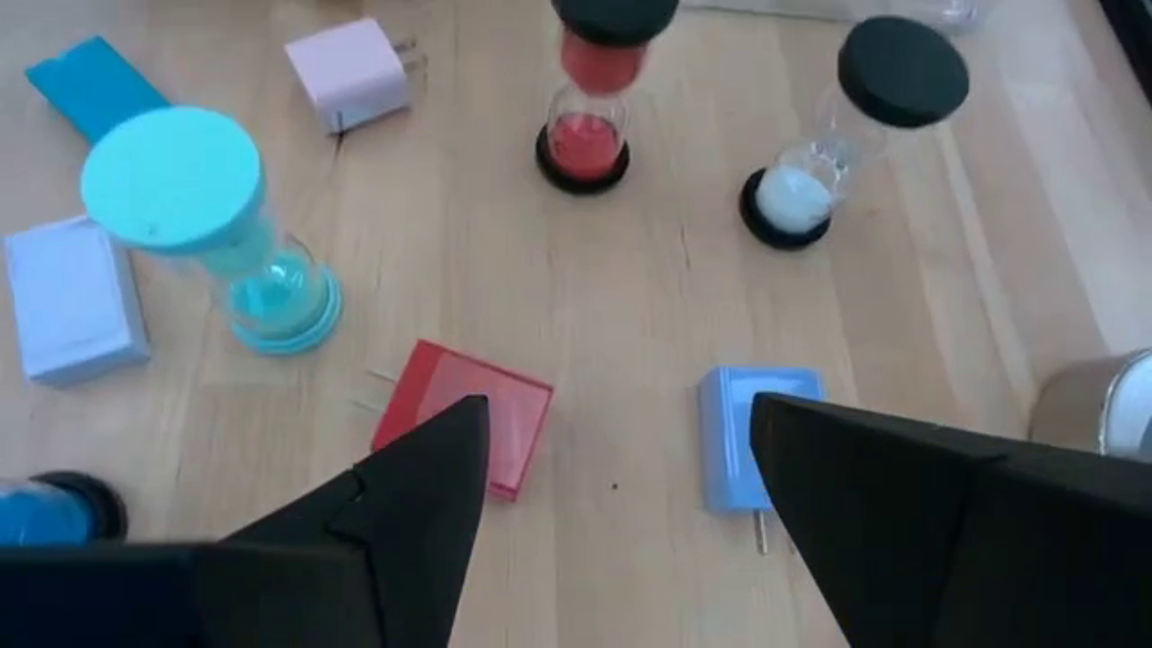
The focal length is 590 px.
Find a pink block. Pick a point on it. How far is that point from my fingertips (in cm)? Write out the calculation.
Where the fingertips would meet: at (629, 421), depth ≈ 10.9 cm
Pink block: at (357, 72), depth ≈ 26.3 cm
Forward = object depth - fingertip depth = 26.3 - 10.9 = 15.4 cm
Right of the fingertips ≈ -10.8 cm
Down from the fingertips ≈ -13.1 cm
Straight-line distance = √(forward² + right² + down²) = √(15.4² + (-10.8)² + (-13.1)²) = 22.9 cm
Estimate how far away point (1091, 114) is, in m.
0.355
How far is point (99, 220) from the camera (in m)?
0.150
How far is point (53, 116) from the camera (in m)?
0.264
